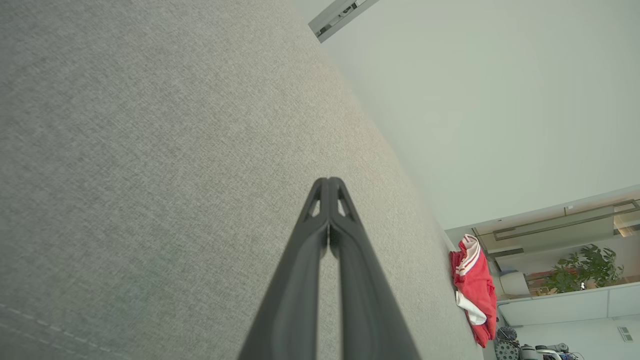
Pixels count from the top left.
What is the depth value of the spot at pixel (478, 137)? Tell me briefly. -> The depth is 76.4 cm.
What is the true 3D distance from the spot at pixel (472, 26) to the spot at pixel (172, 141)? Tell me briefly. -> Straight line: 74.2 cm.
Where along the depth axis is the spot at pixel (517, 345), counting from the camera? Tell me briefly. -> I'd say 206.5 cm.
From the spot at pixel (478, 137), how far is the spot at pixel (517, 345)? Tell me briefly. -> About 244.3 cm, straight-line.
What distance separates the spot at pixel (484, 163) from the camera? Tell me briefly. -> About 80.8 cm from the camera.
